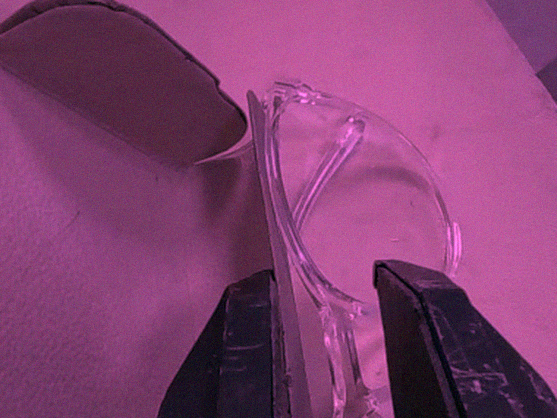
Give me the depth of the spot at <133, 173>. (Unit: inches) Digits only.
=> 5.6
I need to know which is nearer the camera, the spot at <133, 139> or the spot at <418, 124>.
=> spot at <133, 139>
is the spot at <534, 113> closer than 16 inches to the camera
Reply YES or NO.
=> YES
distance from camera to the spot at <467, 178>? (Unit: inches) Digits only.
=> 6.2
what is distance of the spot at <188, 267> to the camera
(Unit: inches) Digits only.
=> 5.6
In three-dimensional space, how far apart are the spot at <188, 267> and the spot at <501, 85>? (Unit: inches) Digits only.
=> 4.1
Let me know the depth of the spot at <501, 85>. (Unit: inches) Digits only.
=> 6.7
